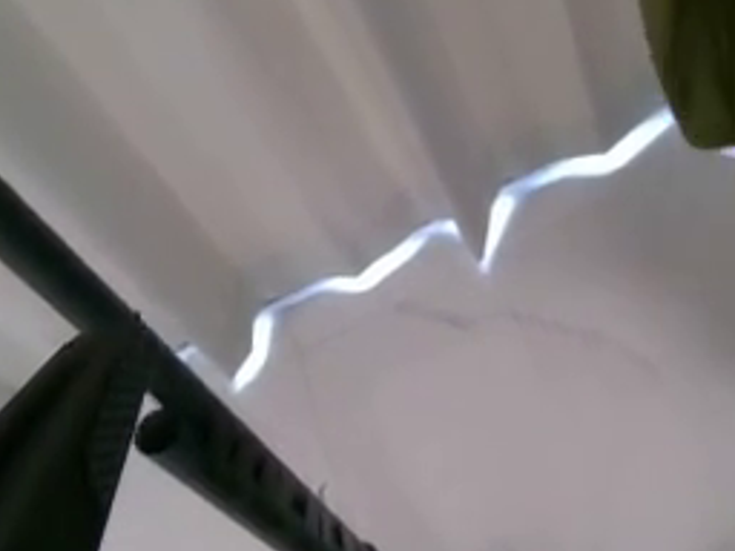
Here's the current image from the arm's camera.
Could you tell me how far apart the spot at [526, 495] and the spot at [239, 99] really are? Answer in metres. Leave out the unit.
0.59
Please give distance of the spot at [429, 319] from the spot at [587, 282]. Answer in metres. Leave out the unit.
0.23
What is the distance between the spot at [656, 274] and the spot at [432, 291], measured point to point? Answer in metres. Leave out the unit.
0.32
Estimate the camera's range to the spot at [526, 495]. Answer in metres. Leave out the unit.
1.12
